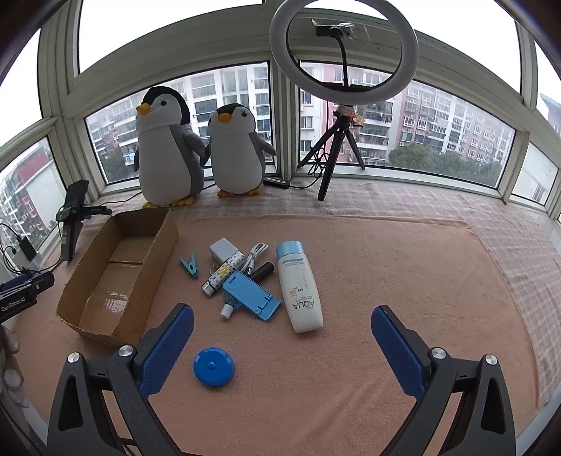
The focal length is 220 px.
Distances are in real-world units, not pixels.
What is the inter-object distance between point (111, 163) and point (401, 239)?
2.936 ft

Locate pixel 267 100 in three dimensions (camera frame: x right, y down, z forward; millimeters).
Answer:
(-34, -352, 447)

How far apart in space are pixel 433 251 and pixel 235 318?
0.38 meters

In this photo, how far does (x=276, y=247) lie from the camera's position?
0.34 metres

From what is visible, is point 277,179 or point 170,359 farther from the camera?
point 277,179

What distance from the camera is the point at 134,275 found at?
32.6 cm

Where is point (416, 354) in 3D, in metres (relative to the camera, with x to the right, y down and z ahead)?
(0.051, 0.042, 0.063)

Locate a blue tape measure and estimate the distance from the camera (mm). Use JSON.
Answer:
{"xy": [213, 366], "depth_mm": 216}

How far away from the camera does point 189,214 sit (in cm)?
45.9

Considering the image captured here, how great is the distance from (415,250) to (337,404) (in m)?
0.30

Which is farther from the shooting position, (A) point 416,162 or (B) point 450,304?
(A) point 416,162

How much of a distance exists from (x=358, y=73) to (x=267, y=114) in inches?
10.13

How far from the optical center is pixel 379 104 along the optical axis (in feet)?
1.44

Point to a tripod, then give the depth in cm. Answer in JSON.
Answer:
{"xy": [335, 148], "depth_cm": 42.8}

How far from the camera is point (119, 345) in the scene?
0.20 m

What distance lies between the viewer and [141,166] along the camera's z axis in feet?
1.40

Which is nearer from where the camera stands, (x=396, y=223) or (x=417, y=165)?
(x=396, y=223)

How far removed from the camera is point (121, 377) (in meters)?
0.05

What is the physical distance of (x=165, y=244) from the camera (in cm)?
33.7
